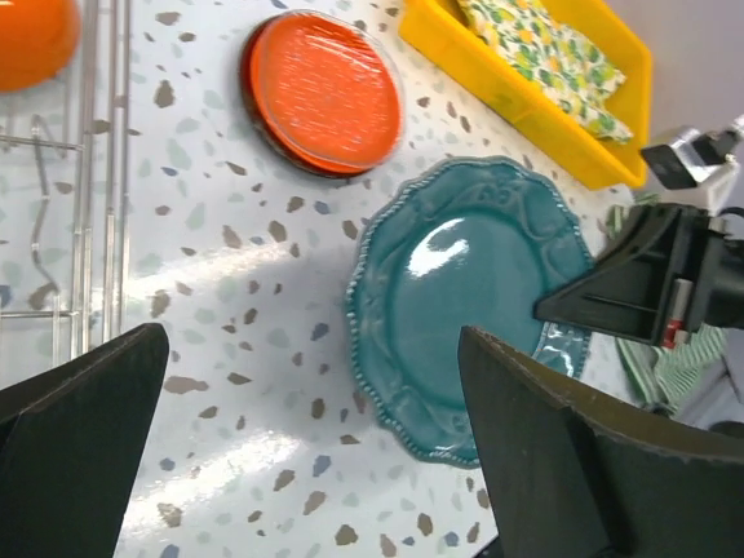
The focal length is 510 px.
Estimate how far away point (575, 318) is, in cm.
36.1
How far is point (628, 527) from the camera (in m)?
0.07
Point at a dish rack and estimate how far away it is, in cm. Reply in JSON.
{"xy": [22, 171], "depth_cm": 32.9}
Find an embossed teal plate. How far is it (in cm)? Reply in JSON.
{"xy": [475, 238], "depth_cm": 34.7}
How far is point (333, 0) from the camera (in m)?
0.51
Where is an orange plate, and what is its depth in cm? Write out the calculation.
Position in the image: (323, 87)
Endpoints: (290, 13), (360, 172)
Span in the image = √((360 − 290)² + (172 − 13)²) = 174 px
Physical span ≈ 15.4 cm
Distance from the camera = focal length × physical span ÷ span in the image = 510 × 15.4 ÷ 174 = 45.1 cm
